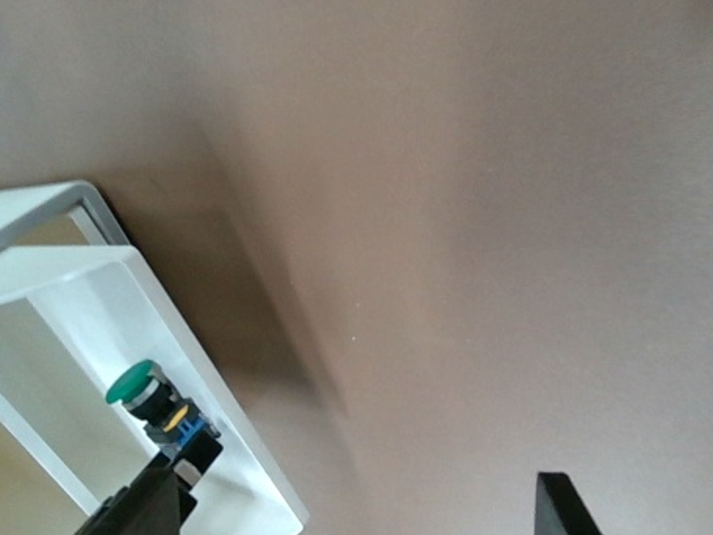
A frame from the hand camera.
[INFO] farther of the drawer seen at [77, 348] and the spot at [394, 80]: The drawer seen at [77, 348]
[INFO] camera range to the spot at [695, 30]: 19.9 cm
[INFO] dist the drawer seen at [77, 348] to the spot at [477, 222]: 39.2 cm
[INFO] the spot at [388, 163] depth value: 31.4 cm
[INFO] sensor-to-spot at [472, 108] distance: 26.6 cm
